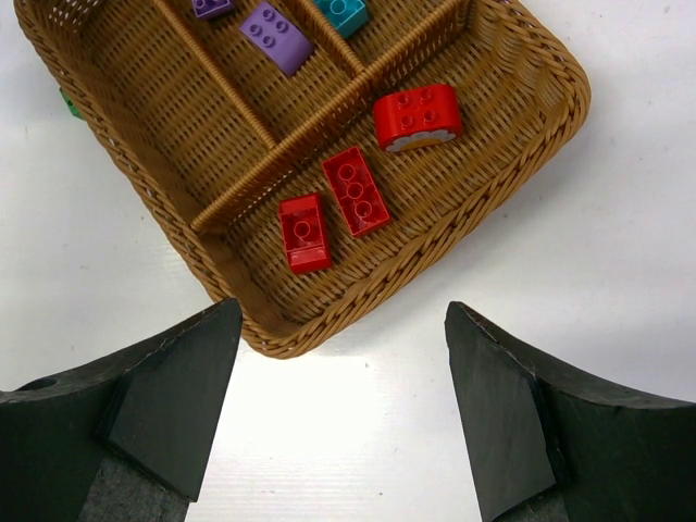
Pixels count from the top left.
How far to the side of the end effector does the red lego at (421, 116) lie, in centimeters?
right 4.9
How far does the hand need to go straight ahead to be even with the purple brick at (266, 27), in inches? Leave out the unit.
11.2
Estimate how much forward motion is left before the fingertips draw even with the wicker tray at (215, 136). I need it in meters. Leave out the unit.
0.239
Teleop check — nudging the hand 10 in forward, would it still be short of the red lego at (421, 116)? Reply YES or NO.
NO.
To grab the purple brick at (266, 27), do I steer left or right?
left
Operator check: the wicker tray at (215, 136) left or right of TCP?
left
